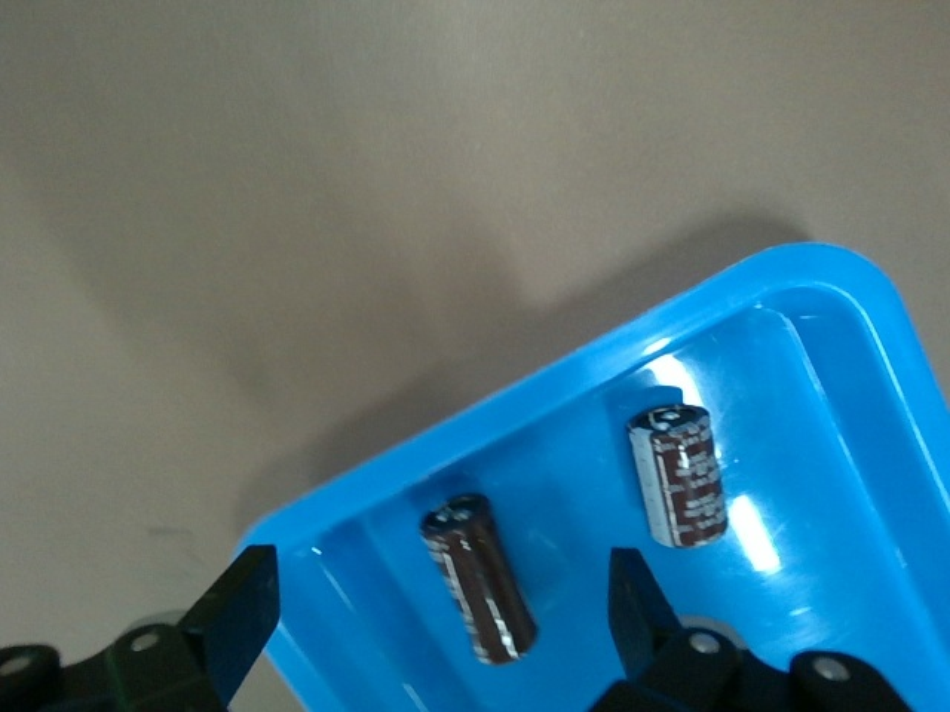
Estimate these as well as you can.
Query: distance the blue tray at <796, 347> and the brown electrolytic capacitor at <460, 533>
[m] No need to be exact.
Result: about 0.14 metres
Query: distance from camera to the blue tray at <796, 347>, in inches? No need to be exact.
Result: about 9 inches
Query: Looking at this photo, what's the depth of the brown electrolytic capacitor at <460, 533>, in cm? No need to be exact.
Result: about 21 centimetres
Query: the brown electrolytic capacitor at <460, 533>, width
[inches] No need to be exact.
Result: about 1 inch
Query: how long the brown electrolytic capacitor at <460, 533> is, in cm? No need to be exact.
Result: about 7 centimetres
